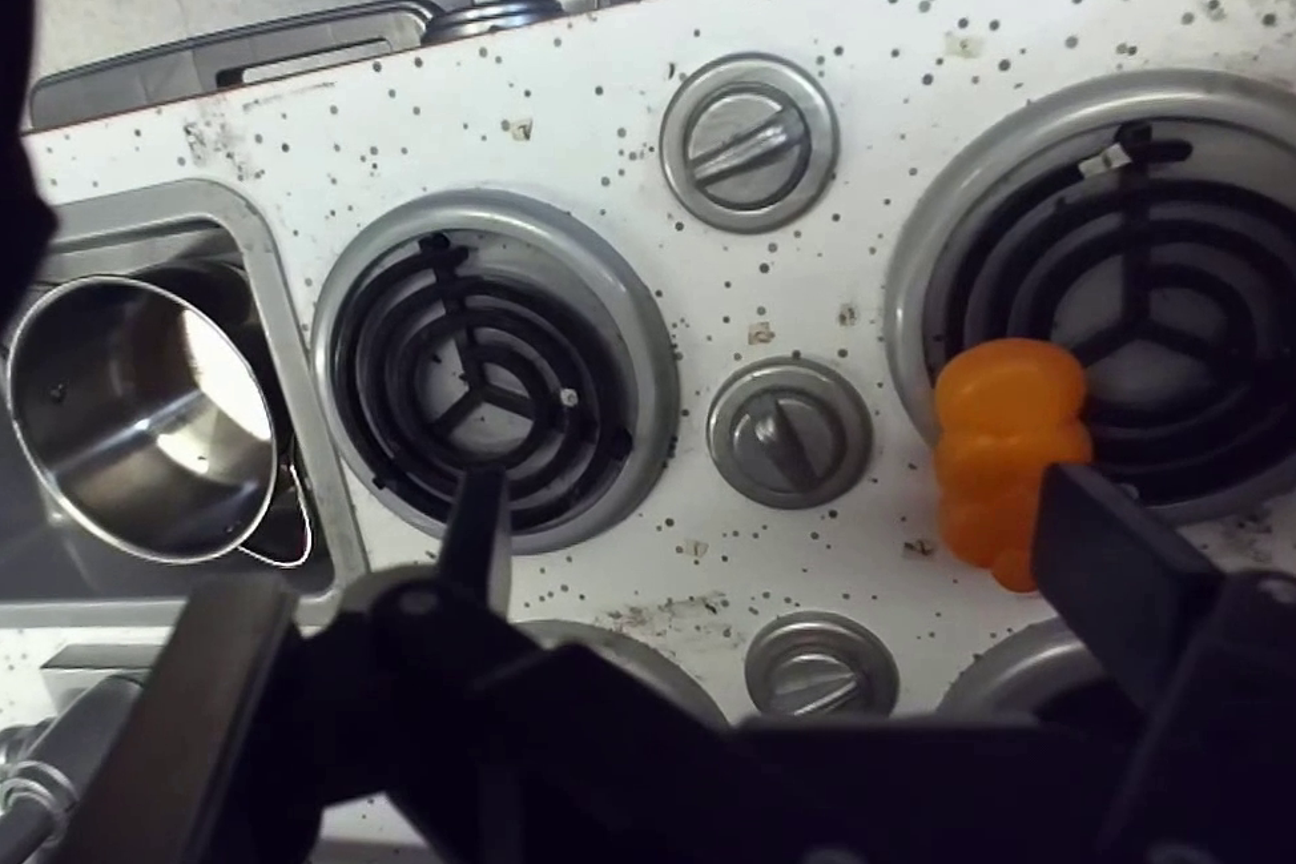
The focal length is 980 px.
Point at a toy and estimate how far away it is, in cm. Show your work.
Pixel: (1010, 461)
Edges: (1014, 338), (1014, 591)
Apparent size = 591 - 338 = 253 px
Physical size: about 7.7 cm
Distance = focal length * physical size / apparent size = 980 * 7.7 / 253 = 29.8 cm
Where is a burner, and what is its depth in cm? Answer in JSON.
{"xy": [1171, 297], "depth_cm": 28.8}
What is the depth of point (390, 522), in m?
0.405
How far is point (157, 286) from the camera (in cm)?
38.9
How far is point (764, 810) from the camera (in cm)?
7.7
